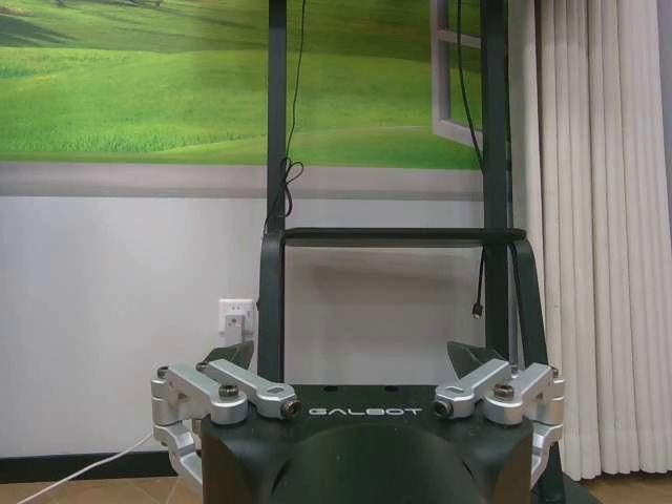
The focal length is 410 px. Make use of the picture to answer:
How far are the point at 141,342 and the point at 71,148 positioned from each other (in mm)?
511

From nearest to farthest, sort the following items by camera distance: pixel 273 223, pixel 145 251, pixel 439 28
pixel 273 223 < pixel 145 251 < pixel 439 28

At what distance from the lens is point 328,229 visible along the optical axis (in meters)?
0.768

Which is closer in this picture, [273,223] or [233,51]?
[273,223]

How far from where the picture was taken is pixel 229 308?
40.49 inches

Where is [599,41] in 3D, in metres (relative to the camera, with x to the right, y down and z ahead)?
(0.665, -0.531, 1.006)

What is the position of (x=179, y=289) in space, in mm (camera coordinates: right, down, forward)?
(-379, 84, 1026)

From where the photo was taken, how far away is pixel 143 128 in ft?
3.368

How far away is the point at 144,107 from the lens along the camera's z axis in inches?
40.49

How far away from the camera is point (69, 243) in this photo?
1.003m

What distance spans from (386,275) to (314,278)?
0.190m

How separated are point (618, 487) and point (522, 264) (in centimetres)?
61.2

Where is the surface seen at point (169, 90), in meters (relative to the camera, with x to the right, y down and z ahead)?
(-0.408, -0.419, 1.036)

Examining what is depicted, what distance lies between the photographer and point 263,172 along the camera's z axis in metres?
1.053

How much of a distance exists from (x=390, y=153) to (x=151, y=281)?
0.694m

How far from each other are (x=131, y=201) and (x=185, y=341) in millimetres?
376

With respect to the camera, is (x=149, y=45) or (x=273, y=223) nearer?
(x=273, y=223)

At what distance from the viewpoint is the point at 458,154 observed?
1108mm

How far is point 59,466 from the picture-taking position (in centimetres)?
97.5

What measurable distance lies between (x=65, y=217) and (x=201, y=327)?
1.400 feet

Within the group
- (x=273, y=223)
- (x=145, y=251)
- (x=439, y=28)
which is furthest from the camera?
(x=439, y=28)

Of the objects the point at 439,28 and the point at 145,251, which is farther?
the point at 439,28

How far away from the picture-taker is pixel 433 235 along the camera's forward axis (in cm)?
78.4
